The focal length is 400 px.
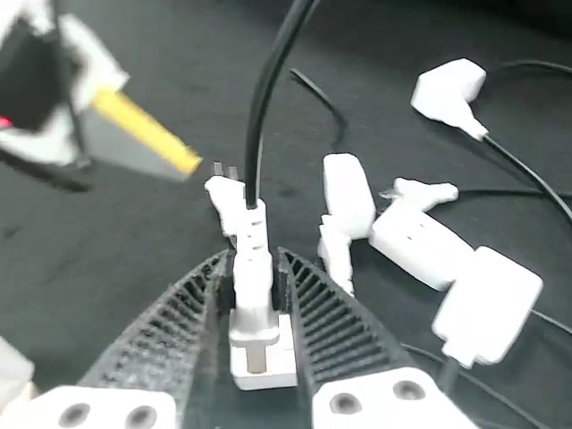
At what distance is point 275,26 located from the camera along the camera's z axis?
415 millimetres

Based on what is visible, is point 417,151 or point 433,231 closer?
point 433,231

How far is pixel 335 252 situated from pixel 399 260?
0.124ft

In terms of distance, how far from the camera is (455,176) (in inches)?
10.95

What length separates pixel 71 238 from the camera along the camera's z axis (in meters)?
0.267

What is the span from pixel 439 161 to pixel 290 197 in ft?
0.358

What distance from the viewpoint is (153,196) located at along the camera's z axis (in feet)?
0.933

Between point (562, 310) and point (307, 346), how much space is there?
0.630 feet

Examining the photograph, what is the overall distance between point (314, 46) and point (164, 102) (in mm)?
151

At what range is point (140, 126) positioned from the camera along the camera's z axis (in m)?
0.156

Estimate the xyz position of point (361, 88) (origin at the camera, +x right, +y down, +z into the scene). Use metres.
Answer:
(0.068, -0.101, 0.344)

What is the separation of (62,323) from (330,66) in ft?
0.950

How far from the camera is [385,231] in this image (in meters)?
0.233

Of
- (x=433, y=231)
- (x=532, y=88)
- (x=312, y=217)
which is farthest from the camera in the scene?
(x=532, y=88)

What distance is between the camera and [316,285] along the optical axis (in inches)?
4.35

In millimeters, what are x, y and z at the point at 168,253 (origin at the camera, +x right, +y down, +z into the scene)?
(-70, 28, 254)

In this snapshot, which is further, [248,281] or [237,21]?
[237,21]

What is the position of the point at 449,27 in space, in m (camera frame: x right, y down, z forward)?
(0.163, -0.175, 0.395)

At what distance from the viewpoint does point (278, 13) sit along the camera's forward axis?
0.430m

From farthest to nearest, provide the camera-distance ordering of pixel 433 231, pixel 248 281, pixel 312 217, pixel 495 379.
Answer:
pixel 312 217 → pixel 433 231 → pixel 495 379 → pixel 248 281

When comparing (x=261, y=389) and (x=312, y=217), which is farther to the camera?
(x=312, y=217)

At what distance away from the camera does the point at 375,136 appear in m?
0.307

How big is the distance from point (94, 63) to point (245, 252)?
89 millimetres
